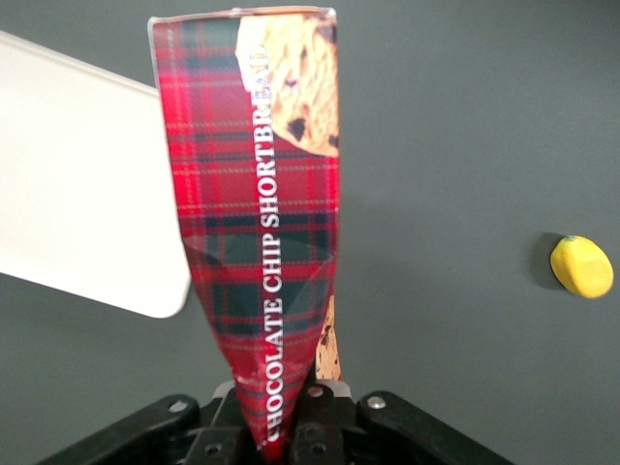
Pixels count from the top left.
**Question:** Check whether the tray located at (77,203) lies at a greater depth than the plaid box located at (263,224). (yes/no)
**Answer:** yes

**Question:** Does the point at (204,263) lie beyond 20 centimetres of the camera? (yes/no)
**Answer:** no

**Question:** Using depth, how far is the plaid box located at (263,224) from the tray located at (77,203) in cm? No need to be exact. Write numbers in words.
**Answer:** forty-three centimetres

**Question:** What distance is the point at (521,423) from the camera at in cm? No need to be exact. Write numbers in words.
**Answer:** fifty-two centimetres

